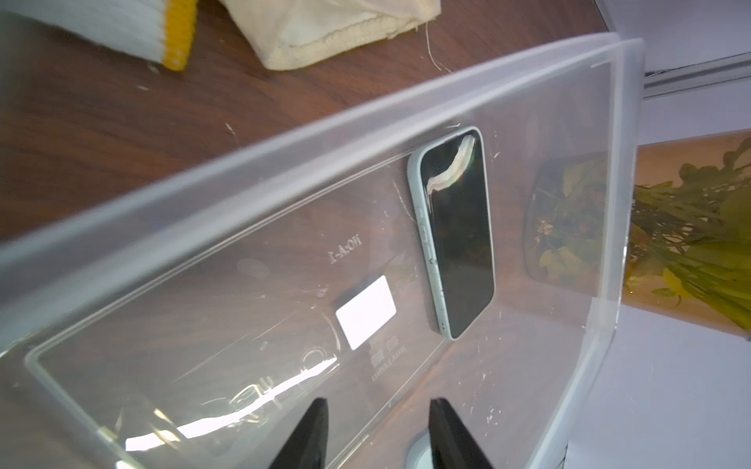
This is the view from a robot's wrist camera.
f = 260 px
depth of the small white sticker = 7 inches
